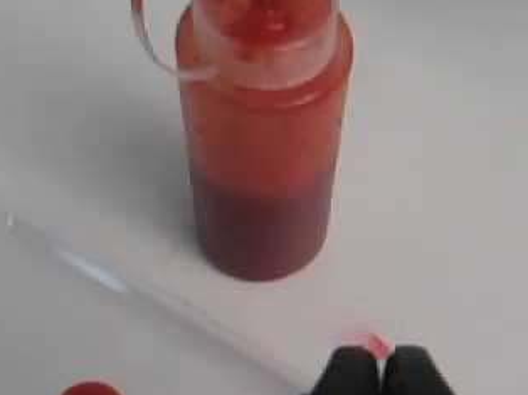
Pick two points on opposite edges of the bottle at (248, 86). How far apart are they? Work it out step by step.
Real span ≈ 7.1 cm
Endpoints: (181, 107), (352, 55)
Span in the image = √((352 − 181)² + (107 − 55)²) = 179 px
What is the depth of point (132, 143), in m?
0.465
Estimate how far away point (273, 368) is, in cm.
40.7
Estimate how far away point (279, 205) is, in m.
0.366
